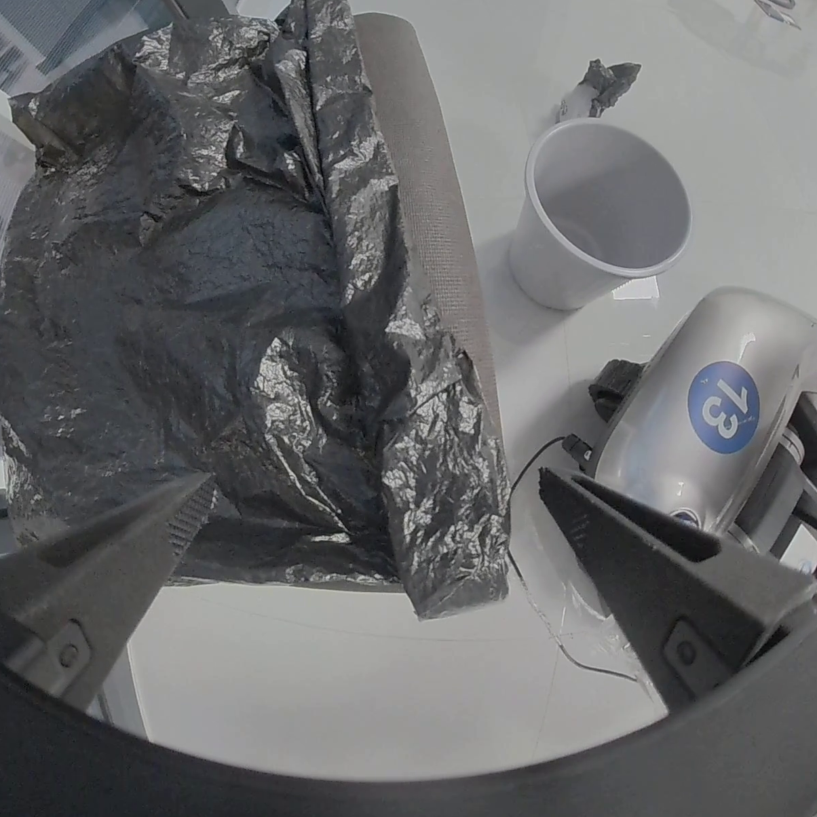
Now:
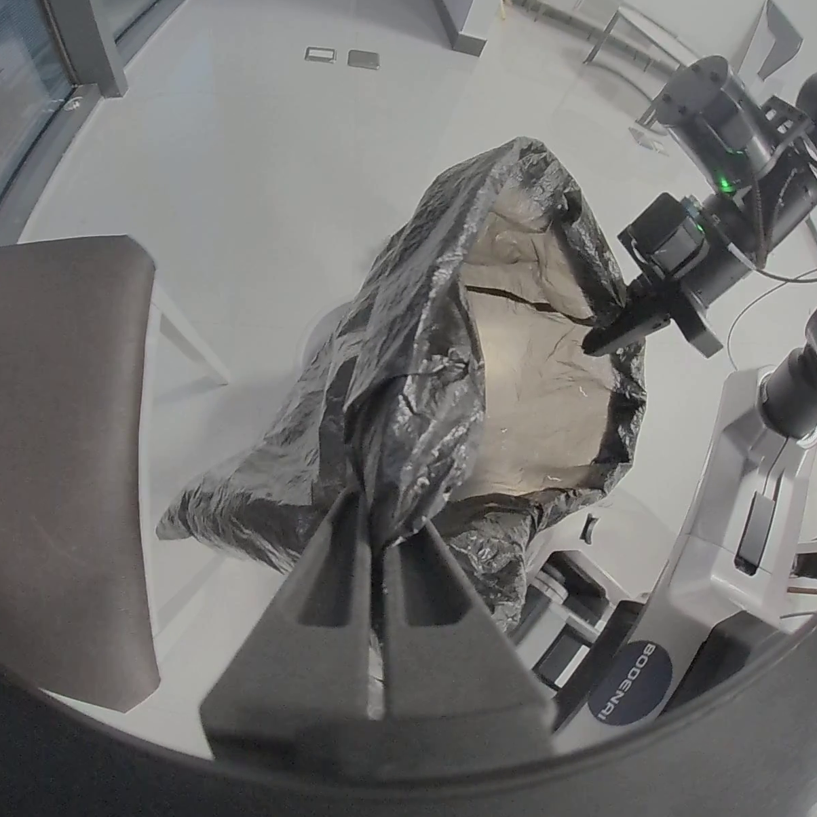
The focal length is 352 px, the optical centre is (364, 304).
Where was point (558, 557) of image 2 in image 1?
[800, 407]
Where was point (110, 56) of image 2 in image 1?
[225, 1]
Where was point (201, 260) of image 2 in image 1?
hidden
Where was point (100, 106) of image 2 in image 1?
hidden
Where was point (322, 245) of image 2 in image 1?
[491, 120]
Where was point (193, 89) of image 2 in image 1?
hidden
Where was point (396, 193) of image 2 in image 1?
[551, 66]
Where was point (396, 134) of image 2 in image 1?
[531, 14]
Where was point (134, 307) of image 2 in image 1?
[411, 59]
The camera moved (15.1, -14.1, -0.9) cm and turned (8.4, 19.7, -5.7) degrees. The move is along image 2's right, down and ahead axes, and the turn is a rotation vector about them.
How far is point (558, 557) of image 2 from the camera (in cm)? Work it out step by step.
In image 1: (800, 407)
Lens distortion: too large to triangulate
Estimated depth ≈ 40.5 cm
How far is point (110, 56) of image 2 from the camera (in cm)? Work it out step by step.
In image 1: (225, 1)
Lens distortion: too large to triangulate
Estimated depth ≈ 81.7 cm
